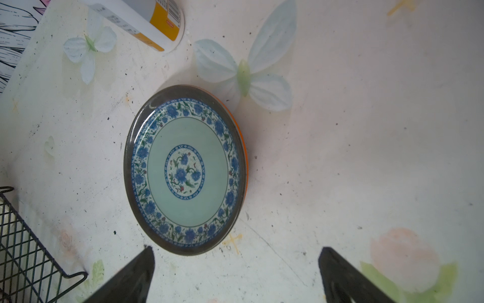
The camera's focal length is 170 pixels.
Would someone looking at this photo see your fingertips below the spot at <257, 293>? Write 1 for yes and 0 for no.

0.

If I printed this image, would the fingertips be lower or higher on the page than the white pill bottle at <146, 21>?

The fingertips are lower in the image.

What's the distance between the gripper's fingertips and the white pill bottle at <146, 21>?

Right now, the white pill bottle at <146, 21> is 191 mm from the gripper tips.

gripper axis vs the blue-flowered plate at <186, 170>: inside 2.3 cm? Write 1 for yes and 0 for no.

0

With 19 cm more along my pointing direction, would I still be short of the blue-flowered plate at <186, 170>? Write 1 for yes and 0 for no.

0

